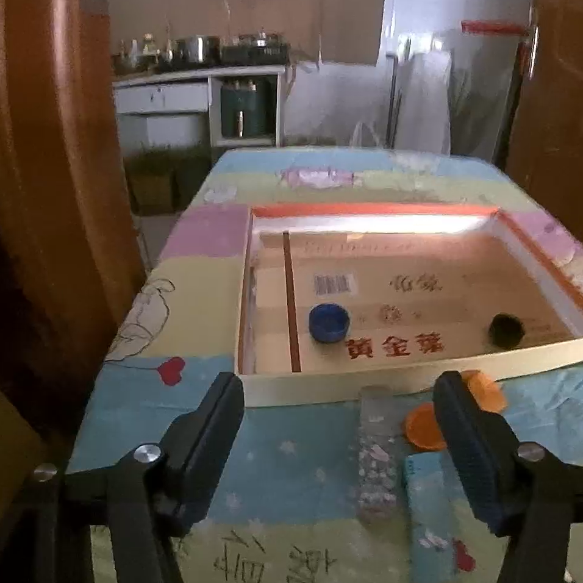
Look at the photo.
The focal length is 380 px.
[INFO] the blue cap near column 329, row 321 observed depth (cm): 28
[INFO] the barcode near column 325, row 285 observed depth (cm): 32
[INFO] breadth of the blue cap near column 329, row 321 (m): 0.03
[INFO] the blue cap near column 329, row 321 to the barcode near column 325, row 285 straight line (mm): 54
